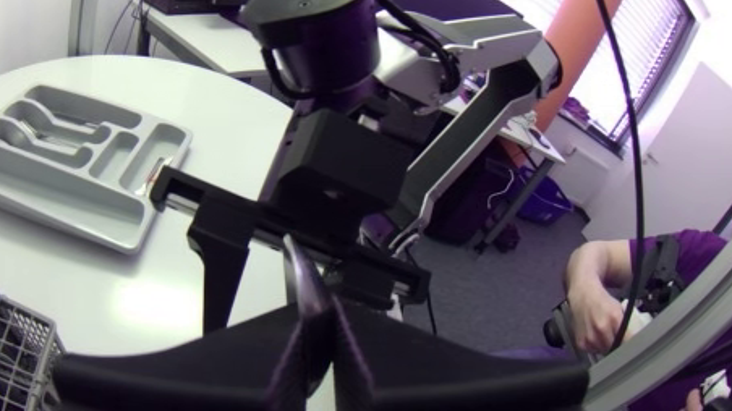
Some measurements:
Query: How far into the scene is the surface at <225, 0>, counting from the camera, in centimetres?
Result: 102.0
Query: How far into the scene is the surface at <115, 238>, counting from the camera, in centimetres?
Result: 39.8
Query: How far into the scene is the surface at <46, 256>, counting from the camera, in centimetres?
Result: 32.6
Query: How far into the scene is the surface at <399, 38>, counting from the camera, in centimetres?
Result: 21.3
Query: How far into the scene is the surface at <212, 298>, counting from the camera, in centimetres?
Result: 15.8
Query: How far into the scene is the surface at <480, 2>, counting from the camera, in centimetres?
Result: 157.9
